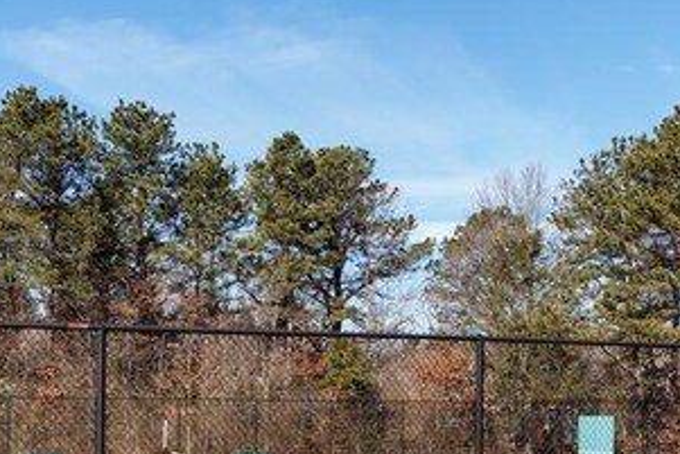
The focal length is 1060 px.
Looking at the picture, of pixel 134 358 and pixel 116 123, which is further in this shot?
pixel 116 123

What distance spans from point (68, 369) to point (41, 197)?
33.0ft

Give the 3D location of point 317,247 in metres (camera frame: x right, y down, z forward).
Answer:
(-0.87, 0.80, 40.71)

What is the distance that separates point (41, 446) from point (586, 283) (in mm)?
21066

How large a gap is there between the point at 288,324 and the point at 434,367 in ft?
22.3

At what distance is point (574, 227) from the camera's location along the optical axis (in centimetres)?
4168

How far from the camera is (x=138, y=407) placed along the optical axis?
2852cm

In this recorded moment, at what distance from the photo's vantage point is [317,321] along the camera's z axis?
40.8 m

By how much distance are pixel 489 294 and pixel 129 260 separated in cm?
1370

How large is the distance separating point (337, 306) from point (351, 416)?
36.4ft

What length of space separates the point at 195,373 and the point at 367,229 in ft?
38.3

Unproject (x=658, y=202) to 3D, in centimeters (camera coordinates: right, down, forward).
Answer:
(1084, -81, 3661)

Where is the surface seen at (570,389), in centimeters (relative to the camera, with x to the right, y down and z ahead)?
(770, 544, 3533)

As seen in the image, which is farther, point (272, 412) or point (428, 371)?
point (428, 371)

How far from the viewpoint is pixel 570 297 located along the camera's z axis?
4027 cm

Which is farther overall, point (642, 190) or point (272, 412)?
point (642, 190)

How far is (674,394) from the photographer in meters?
34.9

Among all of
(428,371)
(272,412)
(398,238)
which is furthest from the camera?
(398,238)

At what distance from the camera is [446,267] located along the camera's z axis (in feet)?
143

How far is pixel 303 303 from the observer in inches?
1603

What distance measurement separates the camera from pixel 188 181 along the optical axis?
41.1m

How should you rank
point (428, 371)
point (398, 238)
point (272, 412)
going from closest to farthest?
point (272, 412)
point (428, 371)
point (398, 238)

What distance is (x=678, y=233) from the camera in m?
37.0
